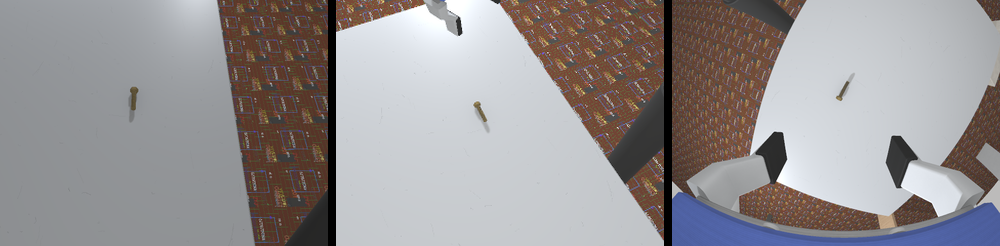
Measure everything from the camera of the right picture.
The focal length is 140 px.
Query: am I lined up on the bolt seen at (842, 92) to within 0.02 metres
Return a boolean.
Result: true
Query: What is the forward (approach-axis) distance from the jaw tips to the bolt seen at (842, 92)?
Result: 229 millimetres
